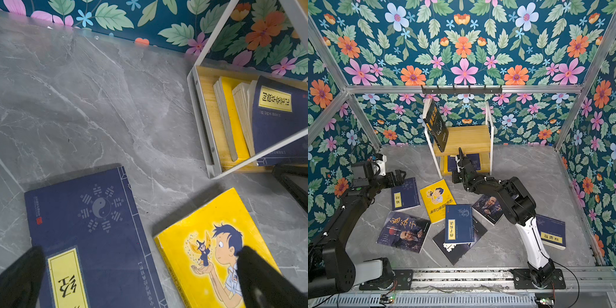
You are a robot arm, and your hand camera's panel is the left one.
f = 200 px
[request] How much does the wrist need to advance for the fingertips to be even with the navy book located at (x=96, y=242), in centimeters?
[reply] 10 centimeters
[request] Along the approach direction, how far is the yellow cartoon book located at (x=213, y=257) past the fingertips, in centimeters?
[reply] 11 centimeters
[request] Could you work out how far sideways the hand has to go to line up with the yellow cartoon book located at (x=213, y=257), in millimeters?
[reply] 100 millimeters right
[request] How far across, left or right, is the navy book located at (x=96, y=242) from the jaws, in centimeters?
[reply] 5 centimeters left
